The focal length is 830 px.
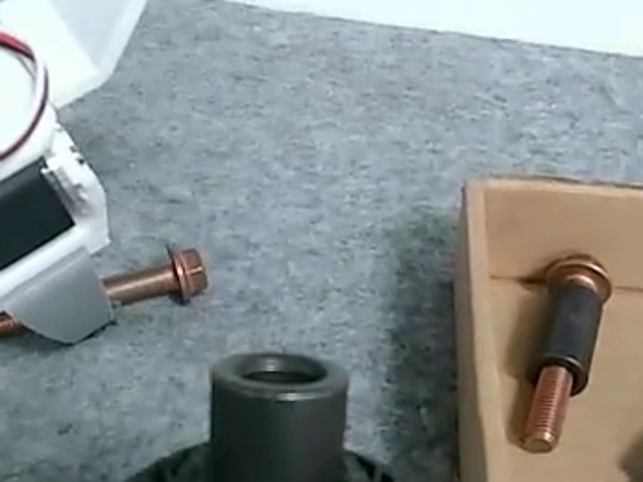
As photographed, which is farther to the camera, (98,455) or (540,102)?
(540,102)

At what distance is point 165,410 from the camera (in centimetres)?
23.8

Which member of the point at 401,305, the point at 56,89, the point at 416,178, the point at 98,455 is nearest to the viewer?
the point at 56,89

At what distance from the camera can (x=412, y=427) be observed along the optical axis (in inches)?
9.37

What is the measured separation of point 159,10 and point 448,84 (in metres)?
0.15

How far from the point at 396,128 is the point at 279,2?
12.0 cm

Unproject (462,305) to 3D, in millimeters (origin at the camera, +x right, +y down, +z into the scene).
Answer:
(42, 19, 247)

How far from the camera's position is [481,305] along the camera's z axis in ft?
0.73

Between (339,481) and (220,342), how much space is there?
15.0cm

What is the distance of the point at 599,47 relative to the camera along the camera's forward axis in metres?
0.42

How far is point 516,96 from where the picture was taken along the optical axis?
381 mm

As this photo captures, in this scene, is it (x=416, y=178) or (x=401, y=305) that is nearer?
(x=401, y=305)

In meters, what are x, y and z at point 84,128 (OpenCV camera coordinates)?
(-0.096, -0.045, 0.344)

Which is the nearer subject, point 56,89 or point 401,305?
point 56,89

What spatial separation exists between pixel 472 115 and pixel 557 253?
0.352ft

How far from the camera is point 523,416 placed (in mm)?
240

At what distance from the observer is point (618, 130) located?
36.4 centimetres

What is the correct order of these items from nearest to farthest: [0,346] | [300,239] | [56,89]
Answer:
[56,89] → [0,346] → [300,239]

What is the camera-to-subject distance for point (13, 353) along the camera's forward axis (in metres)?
0.25

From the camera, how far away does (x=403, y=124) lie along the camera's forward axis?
35.9 centimetres

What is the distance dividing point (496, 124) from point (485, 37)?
0.08 m

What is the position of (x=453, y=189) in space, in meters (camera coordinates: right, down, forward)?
(0.051, -0.020, 0.326)

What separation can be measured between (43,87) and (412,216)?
6.08 inches
